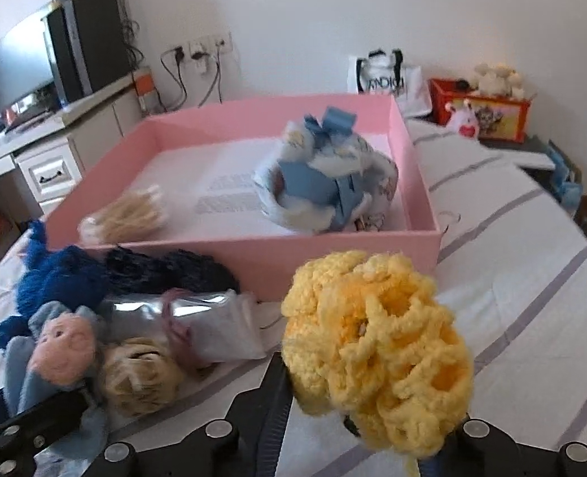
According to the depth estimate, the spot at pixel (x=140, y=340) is 6.0 inches from the camera.
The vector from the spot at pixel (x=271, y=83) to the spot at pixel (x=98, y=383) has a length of 52.6 inches.
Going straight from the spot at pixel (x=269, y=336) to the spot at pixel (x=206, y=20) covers 53.7 inches.
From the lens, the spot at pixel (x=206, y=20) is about 44.8 inches away.
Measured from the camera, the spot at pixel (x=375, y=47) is 45.1 inches away.
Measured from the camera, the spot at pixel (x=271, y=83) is 50.7 inches away.
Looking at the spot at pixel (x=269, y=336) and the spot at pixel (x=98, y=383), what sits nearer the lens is the spot at pixel (x=98, y=383).
